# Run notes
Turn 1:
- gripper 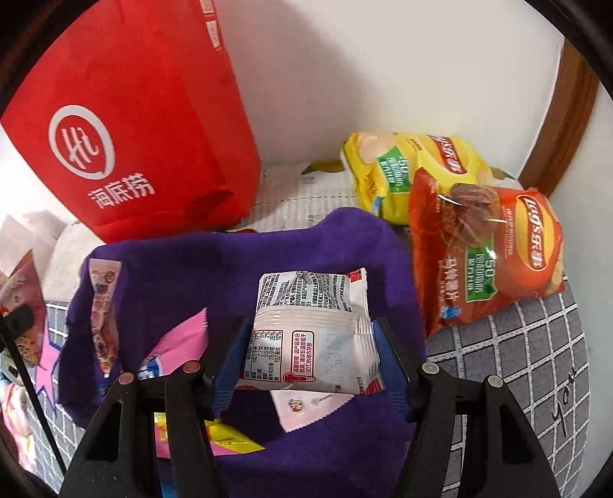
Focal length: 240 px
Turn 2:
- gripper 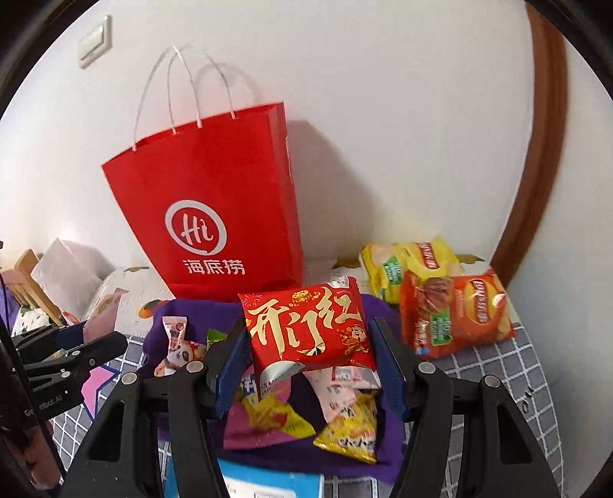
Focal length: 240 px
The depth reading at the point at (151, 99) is 0.237m.
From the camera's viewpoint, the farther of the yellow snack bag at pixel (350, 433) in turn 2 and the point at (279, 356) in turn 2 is the yellow snack bag at pixel (350, 433) in turn 2.
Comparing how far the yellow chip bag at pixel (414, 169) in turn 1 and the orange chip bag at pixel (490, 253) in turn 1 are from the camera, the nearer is the orange chip bag.
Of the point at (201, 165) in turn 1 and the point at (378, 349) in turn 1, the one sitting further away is the point at (201, 165) in turn 1.
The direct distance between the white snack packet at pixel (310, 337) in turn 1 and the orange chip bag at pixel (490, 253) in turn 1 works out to 0.142m.
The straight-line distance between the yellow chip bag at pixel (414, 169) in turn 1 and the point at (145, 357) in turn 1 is 0.301m.
